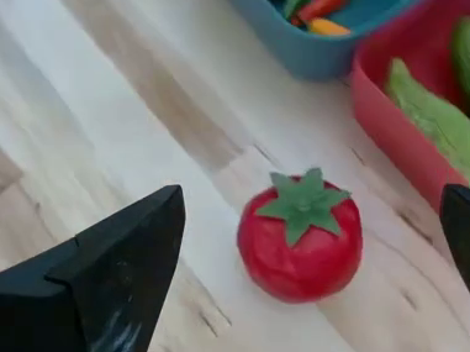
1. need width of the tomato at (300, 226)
It's about 0.063 m across.
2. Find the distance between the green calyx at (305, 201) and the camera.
Roughly 0.202 m from the viewpoint.
